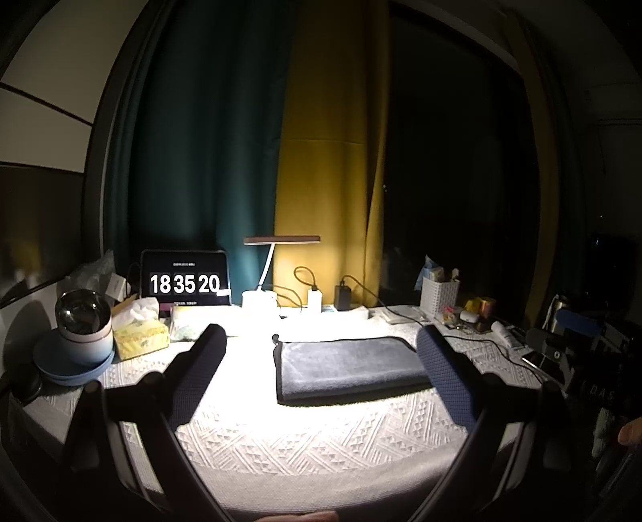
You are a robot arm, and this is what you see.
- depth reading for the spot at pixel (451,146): 79 centimeters.
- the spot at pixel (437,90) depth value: 75 centimeters.
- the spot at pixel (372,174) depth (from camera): 65 centimeters.
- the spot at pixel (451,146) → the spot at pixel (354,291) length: 68 centimeters.
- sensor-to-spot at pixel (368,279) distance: 75 centimeters.
